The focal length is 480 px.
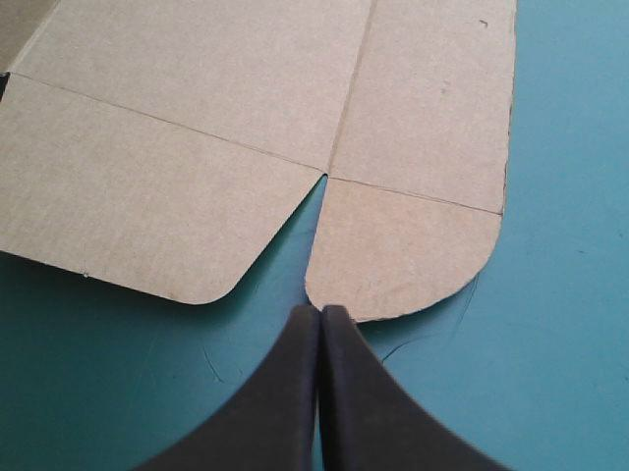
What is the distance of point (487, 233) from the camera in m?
0.255

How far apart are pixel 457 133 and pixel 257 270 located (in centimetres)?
14.0

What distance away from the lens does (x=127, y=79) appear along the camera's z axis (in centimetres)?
29.8

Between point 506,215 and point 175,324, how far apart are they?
18.2 centimetres

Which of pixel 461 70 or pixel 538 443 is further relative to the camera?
pixel 461 70

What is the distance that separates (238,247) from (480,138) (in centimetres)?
15.3

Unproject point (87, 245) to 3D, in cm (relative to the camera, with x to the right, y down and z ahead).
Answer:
(-11.5, 1.7, 24.8)

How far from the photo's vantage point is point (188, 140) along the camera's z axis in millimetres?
279

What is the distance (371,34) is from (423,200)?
0.426 ft

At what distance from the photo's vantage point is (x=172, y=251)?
24.9cm

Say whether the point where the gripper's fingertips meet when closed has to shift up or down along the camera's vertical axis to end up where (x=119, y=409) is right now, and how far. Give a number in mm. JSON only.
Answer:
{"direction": "down", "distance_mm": 55}

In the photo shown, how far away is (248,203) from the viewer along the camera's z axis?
26.2 centimetres

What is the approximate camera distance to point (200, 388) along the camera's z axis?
222 mm

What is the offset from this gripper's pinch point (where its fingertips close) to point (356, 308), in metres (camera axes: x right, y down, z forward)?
(0.019, 0.014, 0.113)

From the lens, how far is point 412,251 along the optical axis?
24.8 centimetres

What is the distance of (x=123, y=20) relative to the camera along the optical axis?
0.319 m

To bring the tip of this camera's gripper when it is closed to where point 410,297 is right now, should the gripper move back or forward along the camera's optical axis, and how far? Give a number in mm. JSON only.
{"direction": "forward", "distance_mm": 115}

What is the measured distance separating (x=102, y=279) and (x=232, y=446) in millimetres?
200

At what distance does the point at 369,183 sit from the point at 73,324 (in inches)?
6.44

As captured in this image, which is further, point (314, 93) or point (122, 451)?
point (314, 93)

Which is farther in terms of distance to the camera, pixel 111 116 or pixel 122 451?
pixel 111 116

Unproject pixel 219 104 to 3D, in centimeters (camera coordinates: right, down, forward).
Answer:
(-5.6, -6.4, 28.9)

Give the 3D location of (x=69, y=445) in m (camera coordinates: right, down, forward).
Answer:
(-0.104, 0.100, 0.209)

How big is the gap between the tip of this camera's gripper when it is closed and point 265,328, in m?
0.118

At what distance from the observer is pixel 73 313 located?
0.236m
